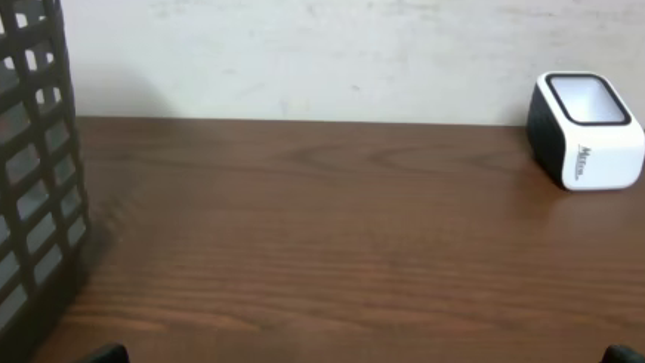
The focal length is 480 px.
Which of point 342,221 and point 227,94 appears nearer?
point 342,221

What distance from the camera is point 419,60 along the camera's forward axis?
57.3 centimetres

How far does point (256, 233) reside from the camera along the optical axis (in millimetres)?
406

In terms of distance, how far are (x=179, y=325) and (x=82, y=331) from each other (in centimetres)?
6.0

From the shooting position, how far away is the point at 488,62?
570mm

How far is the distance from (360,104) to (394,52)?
0.076 metres

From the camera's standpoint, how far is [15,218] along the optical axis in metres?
0.249

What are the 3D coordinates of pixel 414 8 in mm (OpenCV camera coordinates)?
(106, -196, 544)

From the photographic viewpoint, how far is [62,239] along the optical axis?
30.1cm

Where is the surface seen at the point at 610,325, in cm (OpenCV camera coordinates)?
(19.8, 9.9, 30.9)

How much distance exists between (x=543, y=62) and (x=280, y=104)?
326mm

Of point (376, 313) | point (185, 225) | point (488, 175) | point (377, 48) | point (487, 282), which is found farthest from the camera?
point (377, 48)

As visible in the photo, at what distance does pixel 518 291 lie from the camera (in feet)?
1.115

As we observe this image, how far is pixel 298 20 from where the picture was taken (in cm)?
55.6

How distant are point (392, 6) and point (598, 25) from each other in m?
0.245

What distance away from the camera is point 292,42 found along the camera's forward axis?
0.568 metres

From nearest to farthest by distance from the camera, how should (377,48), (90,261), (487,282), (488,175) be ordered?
(487,282)
(90,261)
(488,175)
(377,48)

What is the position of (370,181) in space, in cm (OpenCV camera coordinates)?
(4.9, 0.0, 48.0)

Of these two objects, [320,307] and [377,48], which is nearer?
[320,307]

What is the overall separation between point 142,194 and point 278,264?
16.6 centimetres

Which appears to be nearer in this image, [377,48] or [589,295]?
[589,295]

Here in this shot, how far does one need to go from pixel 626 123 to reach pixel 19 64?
0.491m

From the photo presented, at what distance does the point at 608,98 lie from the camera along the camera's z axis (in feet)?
1.579
